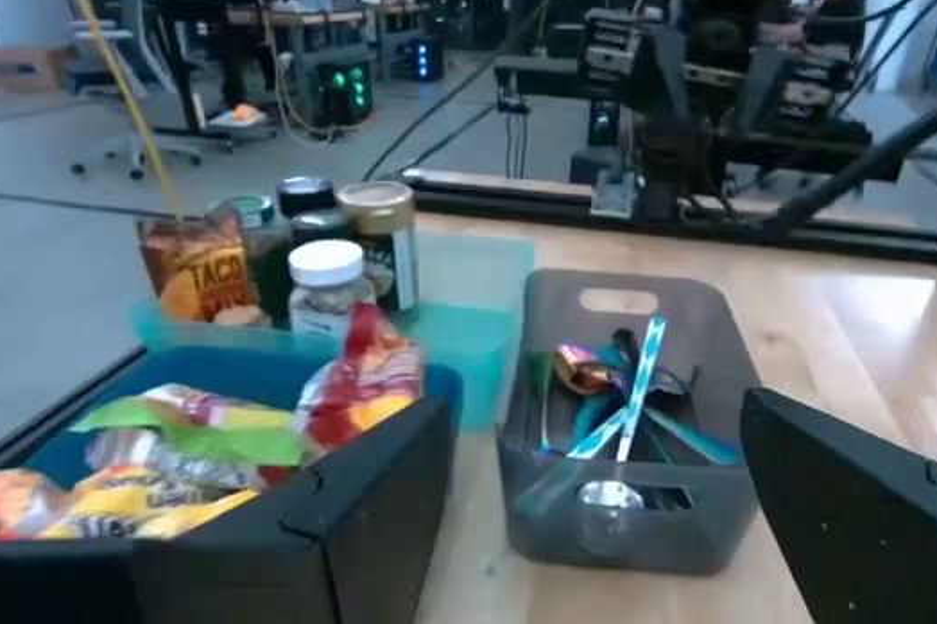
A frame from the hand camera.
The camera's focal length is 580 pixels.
Question: Tell me the distance from the viewpoint to the grey bin at pixel (627, 434).
A. 25.7 inches B. 7.6 inches C. 14.0 inches
Answer: C

Question: By how much, and which way, is the grey bin at pixel (627, 434) off to the side of the gripper?
A. left 1.7 inches B. right 1.7 inches
Answer: B

